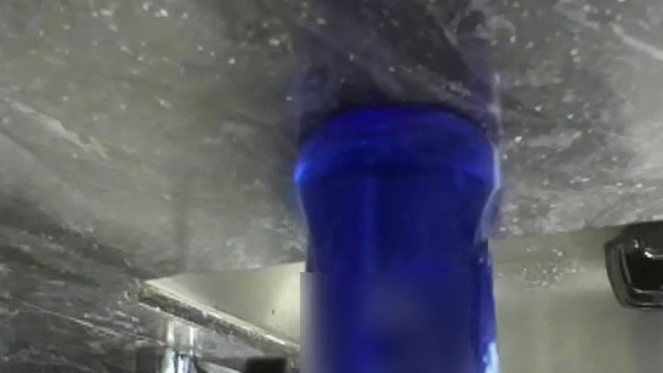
- Compare the depth of point (423, 205) and point (615, 328). Which is farther?
= point (615, 328)
- Compare the depth of point (539, 258) and point (296, 156). Which is farther?
= point (539, 258)
- Compare the depth of point (181, 253) and point (514, 94). Which is farther?
= point (181, 253)
